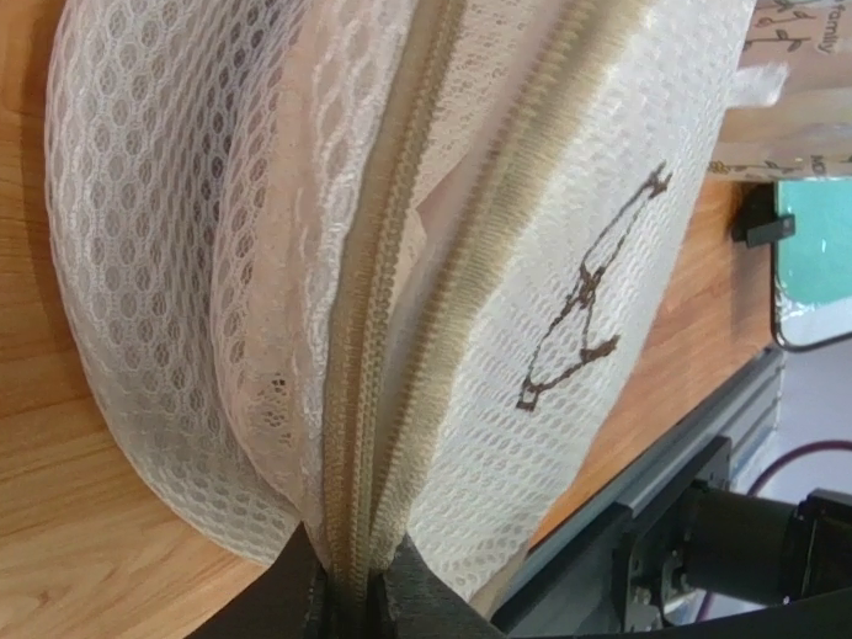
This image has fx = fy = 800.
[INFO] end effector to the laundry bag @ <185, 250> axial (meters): 0.027
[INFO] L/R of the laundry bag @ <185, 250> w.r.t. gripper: left
